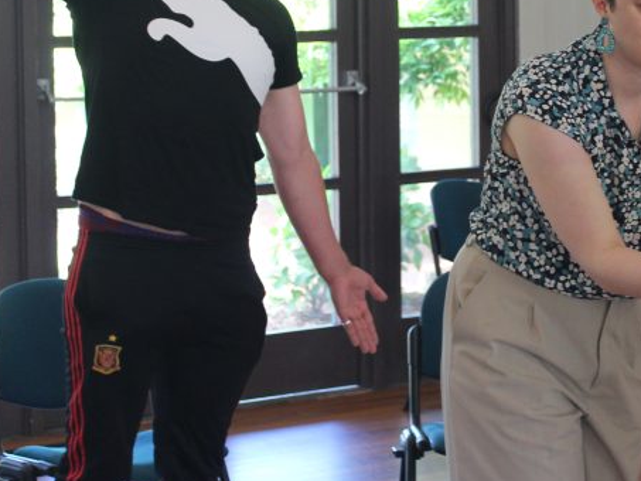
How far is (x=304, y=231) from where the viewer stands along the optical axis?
375 cm

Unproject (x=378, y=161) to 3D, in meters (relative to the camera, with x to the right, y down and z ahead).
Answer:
(0.23, -0.32, 6.72)

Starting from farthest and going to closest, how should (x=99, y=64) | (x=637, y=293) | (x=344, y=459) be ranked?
(x=344, y=459)
(x=99, y=64)
(x=637, y=293)

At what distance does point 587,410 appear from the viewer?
295cm

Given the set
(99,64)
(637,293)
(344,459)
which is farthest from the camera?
(344,459)

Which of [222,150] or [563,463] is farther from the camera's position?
[222,150]

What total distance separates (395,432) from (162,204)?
2.90 m

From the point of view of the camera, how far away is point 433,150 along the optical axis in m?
6.91

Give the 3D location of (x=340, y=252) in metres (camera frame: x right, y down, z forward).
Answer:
(0.04, 0.03, 3.69)

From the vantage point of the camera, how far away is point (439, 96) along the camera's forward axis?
689 cm

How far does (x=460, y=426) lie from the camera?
299 cm

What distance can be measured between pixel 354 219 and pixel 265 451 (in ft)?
4.00

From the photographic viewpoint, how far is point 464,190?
6.03m

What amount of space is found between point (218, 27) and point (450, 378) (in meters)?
0.94

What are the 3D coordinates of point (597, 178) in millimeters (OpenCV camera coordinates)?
(473, -105, 2837)

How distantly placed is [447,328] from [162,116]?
2.53 ft

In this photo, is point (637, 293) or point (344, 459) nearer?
point (637, 293)

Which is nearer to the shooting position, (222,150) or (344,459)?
(222,150)

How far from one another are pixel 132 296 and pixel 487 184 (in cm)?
80

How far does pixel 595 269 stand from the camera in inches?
108

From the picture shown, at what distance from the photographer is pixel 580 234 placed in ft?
9.01

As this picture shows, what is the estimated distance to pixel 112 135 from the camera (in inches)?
134

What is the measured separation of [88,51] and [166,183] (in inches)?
12.4
